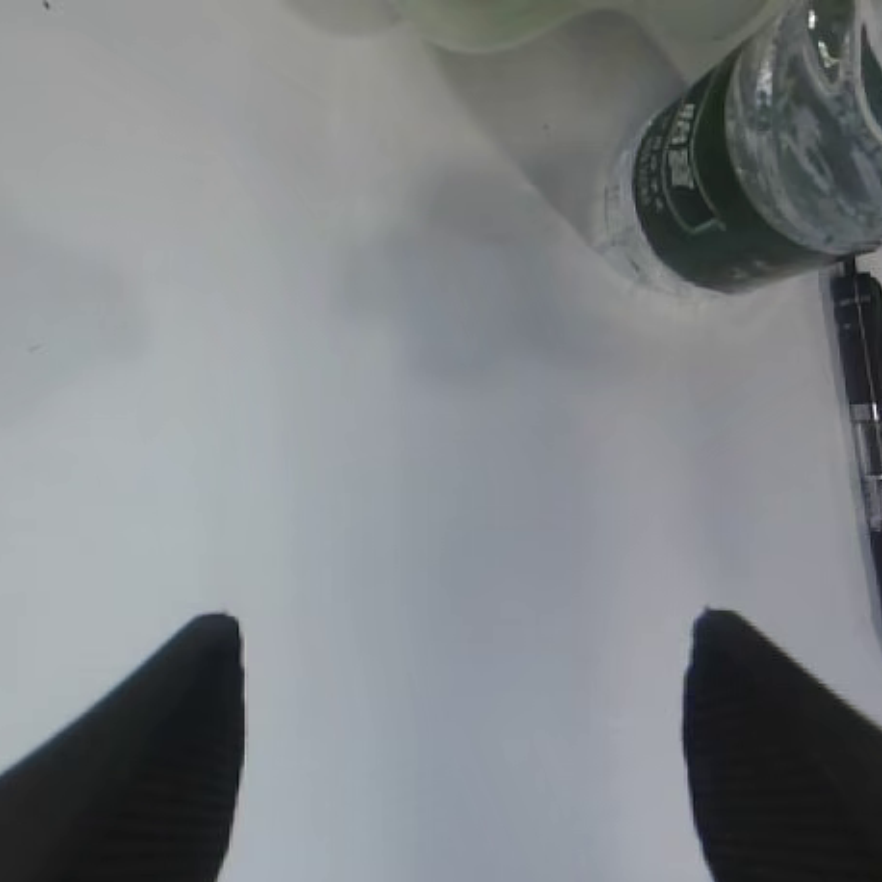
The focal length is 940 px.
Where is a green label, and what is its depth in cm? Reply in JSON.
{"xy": [700, 220], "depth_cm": 24.3}
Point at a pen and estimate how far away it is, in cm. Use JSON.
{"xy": [857, 293], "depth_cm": 30.8}
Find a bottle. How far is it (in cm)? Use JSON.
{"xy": [861, 124], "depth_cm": 18.4}
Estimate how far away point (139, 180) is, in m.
0.266
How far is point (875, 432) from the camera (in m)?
0.309
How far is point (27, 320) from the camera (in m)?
0.258
